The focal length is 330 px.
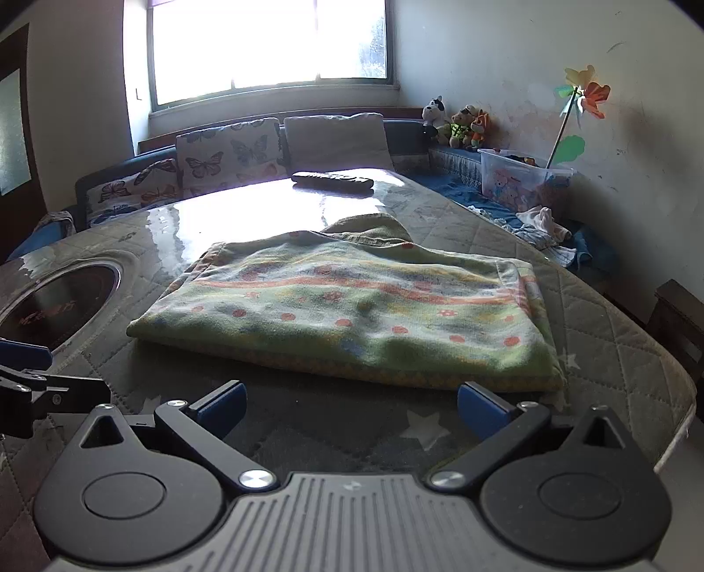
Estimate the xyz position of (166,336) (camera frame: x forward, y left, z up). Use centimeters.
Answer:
(20.1, 13.0, -2.2)

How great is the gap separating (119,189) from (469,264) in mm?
1904

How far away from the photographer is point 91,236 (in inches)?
18.32

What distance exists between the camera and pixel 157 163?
146.0cm

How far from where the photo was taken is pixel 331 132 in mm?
1662

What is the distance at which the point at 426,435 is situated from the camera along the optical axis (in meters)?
0.156

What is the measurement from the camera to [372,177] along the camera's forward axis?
0.602m

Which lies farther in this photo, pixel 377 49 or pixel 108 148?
pixel 377 49

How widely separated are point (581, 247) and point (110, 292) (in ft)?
4.203

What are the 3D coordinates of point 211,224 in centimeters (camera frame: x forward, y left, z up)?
(42.9, 20.2, 11.5)

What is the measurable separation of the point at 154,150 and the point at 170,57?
3.180 ft

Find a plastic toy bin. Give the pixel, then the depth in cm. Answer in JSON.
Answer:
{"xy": [519, 185], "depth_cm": 121.4}

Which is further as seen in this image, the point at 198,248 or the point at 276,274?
the point at 198,248

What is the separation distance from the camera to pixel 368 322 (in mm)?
201

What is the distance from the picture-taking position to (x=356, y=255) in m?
0.275

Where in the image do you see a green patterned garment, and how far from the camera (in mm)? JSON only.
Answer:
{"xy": [352, 313], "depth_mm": 204}

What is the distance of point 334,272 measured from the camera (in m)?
0.244

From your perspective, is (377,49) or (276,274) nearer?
(276,274)

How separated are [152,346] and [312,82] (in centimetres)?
272.6
